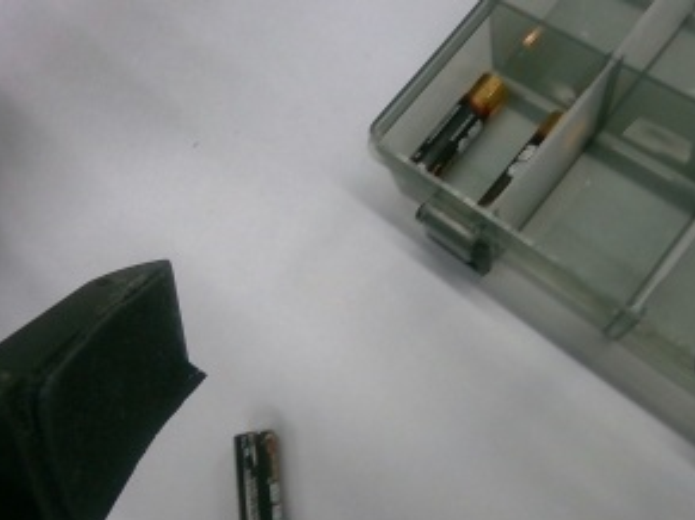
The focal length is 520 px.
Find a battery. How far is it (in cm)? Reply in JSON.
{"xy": [261, 502], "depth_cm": 17.1}
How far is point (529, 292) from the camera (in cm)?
18.4
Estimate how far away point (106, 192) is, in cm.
23.4
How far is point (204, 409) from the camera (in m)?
0.196
